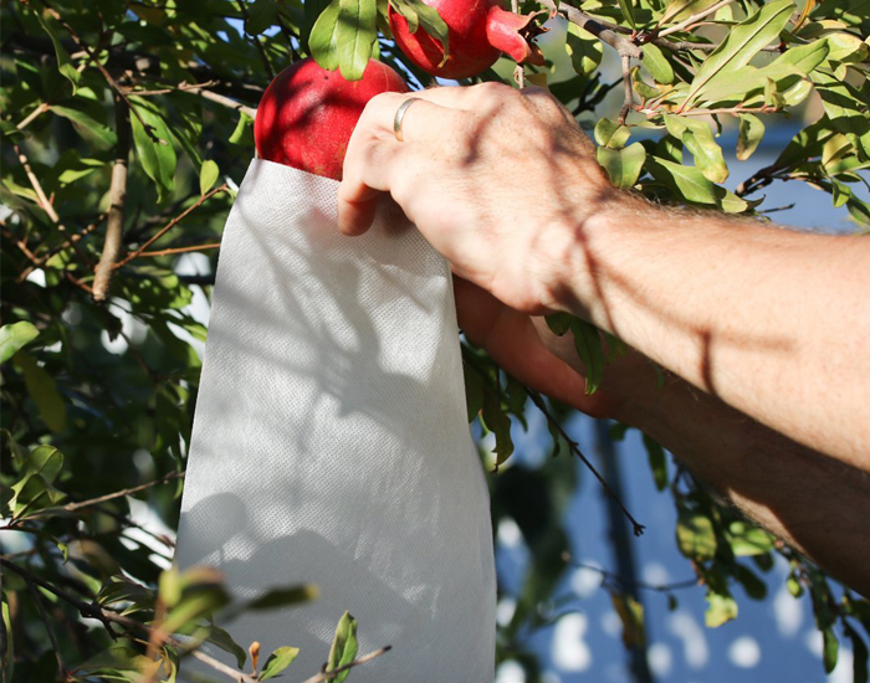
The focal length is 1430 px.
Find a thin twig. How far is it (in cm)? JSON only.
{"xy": [113, 205], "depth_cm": 85.6}
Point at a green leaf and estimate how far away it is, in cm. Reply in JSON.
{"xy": [154, 147], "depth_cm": 78.0}
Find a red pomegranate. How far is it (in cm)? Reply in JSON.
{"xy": [316, 114], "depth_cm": 63.7}
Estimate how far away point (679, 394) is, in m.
0.807
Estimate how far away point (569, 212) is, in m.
0.594
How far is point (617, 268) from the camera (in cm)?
58.4
